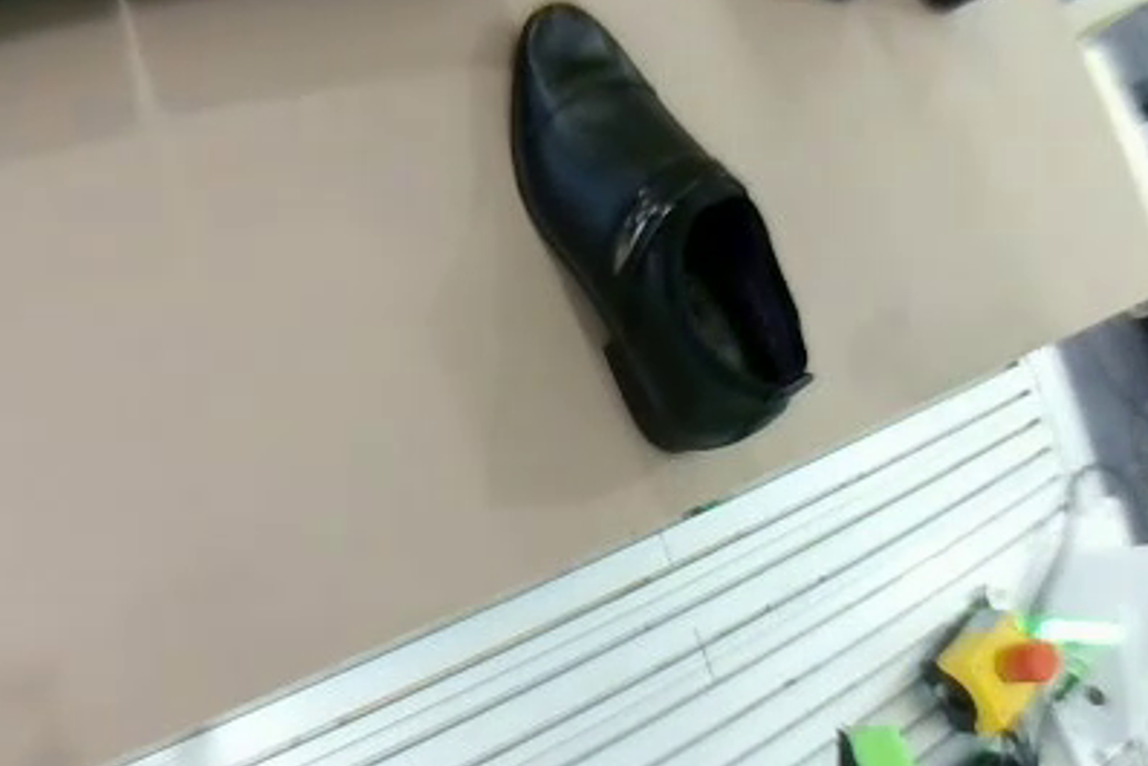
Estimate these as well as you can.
the shoe located at column 657, row 232 grip opening: 99 mm
